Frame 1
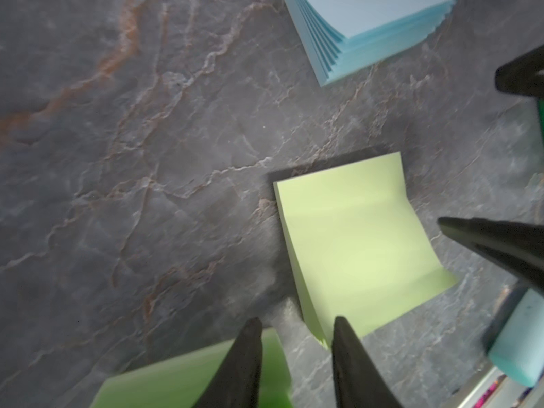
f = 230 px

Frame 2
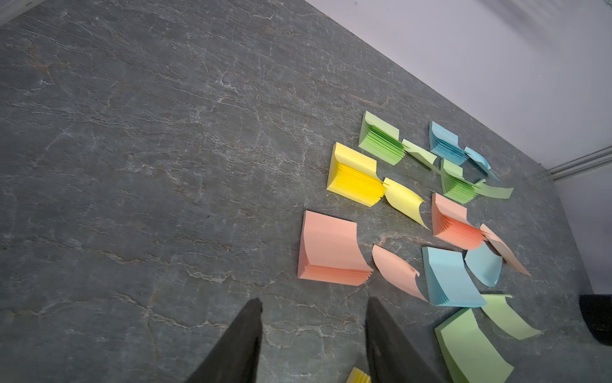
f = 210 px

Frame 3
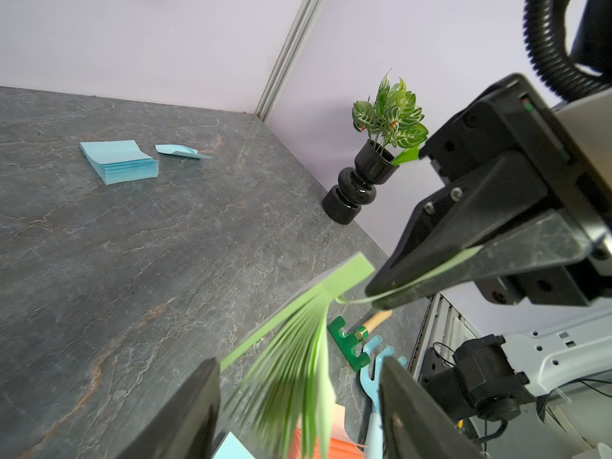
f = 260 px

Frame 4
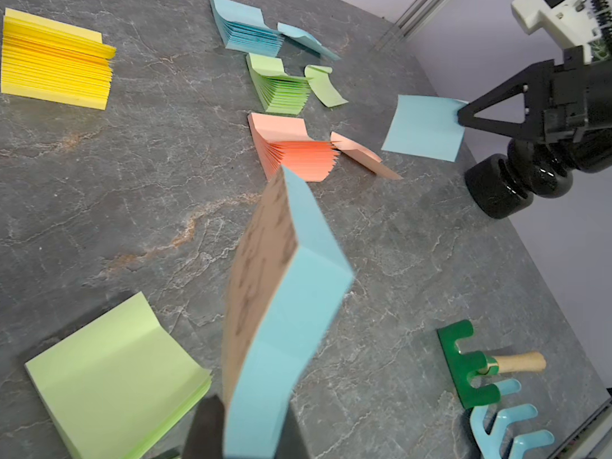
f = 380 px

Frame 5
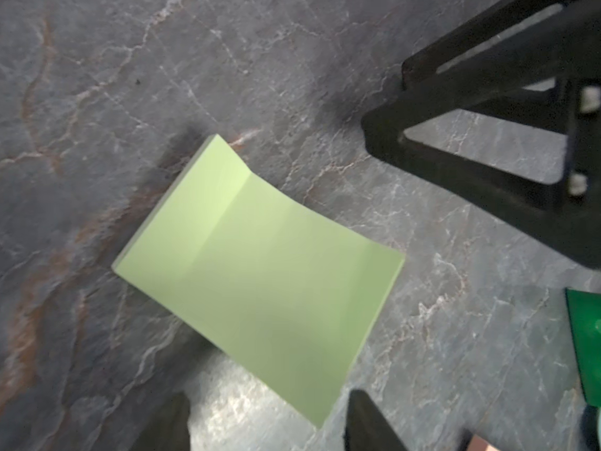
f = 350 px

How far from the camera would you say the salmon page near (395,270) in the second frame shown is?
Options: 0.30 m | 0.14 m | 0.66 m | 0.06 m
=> 0.30 m
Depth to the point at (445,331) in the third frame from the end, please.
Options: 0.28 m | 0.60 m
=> 0.60 m
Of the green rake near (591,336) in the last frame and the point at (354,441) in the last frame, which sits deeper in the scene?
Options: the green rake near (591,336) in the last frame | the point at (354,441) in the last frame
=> the green rake near (591,336) in the last frame
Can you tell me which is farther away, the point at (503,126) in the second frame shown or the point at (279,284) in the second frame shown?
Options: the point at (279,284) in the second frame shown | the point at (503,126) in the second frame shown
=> the point at (503,126) in the second frame shown
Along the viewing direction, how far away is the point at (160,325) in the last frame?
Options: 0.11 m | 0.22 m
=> 0.11 m
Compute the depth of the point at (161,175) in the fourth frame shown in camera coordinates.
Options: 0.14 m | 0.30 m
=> 0.30 m
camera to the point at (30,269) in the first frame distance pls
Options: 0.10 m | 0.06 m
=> 0.10 m
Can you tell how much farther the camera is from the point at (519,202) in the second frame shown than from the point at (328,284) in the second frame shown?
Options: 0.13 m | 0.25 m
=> 0.25 m
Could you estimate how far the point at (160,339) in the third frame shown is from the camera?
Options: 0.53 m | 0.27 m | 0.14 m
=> 0.27 m
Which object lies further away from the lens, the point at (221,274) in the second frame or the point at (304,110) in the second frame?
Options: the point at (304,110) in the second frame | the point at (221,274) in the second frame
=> the point at (304,110) in the second frame
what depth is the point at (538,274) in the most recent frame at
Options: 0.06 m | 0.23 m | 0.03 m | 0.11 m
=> 0.23 m
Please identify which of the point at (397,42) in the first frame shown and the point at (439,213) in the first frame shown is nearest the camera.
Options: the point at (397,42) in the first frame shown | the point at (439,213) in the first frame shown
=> the point at (397,42) in the first frame shown
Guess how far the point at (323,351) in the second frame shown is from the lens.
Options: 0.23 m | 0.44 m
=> 0.23 m
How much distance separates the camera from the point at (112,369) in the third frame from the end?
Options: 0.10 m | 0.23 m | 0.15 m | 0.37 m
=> 0.23 m
